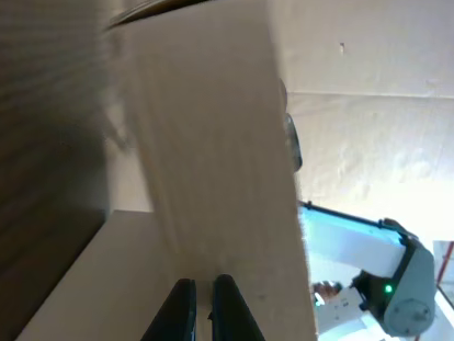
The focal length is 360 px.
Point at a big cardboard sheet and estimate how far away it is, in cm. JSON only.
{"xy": [193, 54], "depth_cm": 9.8}
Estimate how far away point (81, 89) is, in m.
0.237
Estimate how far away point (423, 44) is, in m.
0.825
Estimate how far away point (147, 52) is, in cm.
9.9
